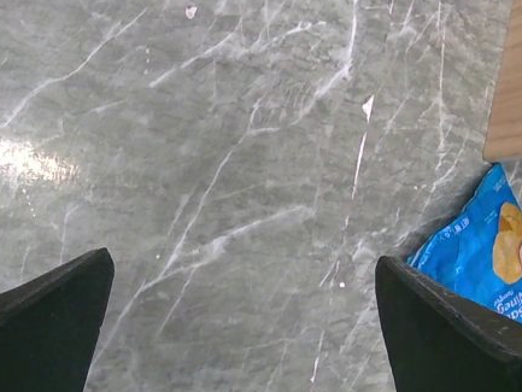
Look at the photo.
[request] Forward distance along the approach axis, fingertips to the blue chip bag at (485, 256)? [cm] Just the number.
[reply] 16.2
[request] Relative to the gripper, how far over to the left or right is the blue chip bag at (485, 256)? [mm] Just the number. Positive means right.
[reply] 211
